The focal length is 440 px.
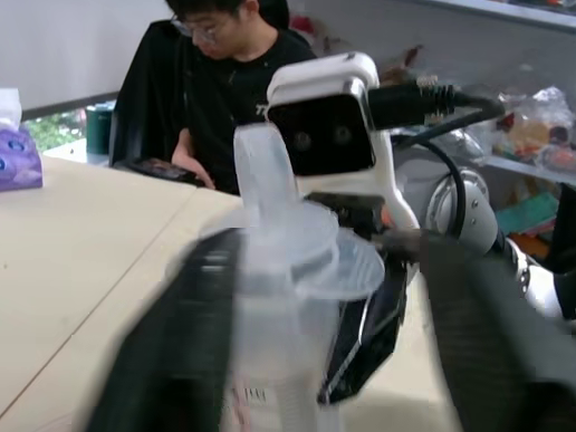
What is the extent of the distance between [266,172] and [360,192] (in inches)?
3.87

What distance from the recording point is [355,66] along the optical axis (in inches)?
6.80

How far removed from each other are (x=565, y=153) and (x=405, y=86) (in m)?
1.523

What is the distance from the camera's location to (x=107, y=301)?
436 millimetres

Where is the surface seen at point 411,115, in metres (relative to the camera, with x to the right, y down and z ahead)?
(0.050, -0.040, 0.176)

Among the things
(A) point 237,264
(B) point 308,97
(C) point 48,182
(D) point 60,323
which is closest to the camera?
(A) point 237,264

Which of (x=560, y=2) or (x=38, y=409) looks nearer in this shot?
(x=38, y=409)

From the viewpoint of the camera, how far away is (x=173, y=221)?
60.6 cm

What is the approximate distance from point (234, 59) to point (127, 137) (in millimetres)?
416

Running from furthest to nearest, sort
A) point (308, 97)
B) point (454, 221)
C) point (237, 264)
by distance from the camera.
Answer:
point (454, 221) > point (308, 97) > point (237, 264)

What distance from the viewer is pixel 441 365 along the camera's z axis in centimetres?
8.6

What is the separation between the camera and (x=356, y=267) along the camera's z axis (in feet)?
0.373

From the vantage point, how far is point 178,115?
3.832 feet

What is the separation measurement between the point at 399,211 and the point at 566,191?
112.5 centimetres

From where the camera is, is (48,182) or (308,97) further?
(48,182)

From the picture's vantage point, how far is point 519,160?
1.492 metres

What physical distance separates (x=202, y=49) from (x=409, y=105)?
90.5cm

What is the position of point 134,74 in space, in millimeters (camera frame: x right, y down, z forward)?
(-414, -383, 1175)

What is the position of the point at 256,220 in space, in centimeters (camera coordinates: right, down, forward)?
(-0.8, 0.1, 11.1)

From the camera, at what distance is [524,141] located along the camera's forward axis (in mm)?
1482

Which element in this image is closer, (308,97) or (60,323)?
(308,97)

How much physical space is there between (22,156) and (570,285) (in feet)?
2.091

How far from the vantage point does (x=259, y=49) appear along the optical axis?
1005 millimetres
